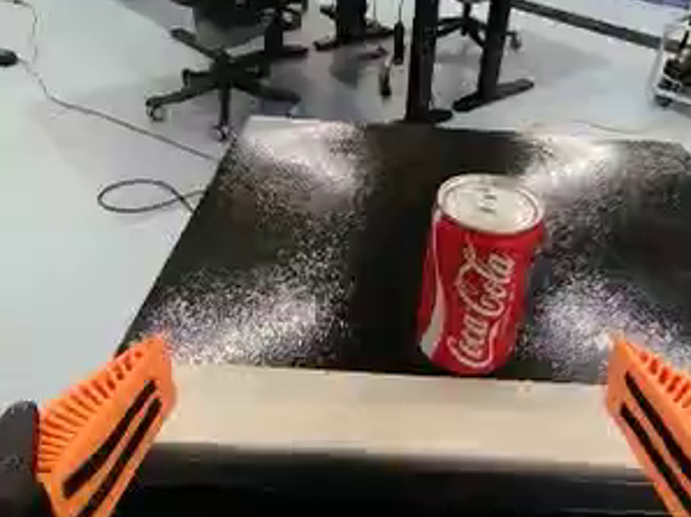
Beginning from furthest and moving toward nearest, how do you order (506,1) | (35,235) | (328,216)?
(506,1), (35,235), (328,216)

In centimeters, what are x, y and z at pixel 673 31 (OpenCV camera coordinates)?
(169.0, -117.0, 267.3)

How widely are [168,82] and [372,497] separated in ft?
9.062

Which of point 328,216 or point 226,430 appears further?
point 328,216

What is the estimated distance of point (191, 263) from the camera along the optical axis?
0.392 m

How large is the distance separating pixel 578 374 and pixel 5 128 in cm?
251.0

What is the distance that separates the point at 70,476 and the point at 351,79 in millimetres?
2910

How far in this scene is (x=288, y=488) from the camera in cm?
27.8

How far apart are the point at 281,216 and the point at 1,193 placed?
181.9 centimetres

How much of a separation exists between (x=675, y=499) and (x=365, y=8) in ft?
12.073

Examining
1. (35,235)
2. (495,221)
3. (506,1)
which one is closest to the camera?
(495,221)

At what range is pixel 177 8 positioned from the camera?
3.698m

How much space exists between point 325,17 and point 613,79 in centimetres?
189.2

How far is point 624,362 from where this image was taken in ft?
0.541

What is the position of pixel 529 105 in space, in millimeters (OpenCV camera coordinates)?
(930, -769, 2691)

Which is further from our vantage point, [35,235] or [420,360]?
[35,235]

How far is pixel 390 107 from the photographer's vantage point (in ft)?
8.619

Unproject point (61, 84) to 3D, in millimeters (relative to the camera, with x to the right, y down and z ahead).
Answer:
(-1311, -809, 2636)

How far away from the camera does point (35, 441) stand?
13.4 centimetres

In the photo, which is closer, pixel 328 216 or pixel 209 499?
pixel 209 499

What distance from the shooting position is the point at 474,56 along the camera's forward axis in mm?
3221

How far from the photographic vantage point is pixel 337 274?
385mm

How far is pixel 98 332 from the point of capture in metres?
1.418
